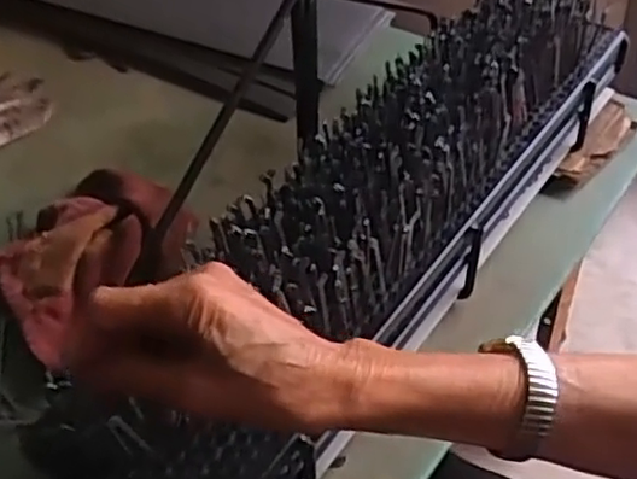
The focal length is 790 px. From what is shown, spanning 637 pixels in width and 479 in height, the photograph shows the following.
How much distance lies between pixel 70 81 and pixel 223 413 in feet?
2.171

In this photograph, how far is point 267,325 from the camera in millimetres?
365

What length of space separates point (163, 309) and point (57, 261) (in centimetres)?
32.4

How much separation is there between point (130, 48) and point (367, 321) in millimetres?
565

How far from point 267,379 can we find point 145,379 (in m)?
0.056

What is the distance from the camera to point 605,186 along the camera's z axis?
0.730 metres

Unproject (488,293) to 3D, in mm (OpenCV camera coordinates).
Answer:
(136, 44, 637)

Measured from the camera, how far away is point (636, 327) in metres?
1.391

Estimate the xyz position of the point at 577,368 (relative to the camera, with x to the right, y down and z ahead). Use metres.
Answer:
(0.128, 0.064, 0.394)

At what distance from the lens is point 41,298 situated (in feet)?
2.075

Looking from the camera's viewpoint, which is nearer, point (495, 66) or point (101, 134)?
point (495, 66)

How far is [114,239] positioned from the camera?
0.662 metres

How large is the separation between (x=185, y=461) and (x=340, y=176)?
21.9cm

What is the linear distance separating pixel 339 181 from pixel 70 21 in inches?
22.72

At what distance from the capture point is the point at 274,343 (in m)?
0.361

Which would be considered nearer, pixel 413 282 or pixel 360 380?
pixel 360 380

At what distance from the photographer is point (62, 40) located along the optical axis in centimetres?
97.3

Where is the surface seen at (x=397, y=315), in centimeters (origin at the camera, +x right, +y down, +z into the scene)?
(5.3, 5.1, 53.2)

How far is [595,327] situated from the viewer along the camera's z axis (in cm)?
139.6

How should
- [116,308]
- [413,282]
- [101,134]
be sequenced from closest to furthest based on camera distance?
[116,308] → [413,282] → [101,134]

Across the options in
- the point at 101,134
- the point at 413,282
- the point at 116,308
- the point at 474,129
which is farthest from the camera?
the point at 101,134

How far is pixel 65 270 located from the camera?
643 millimetres

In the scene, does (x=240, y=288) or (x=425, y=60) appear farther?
(x=425, y=60)
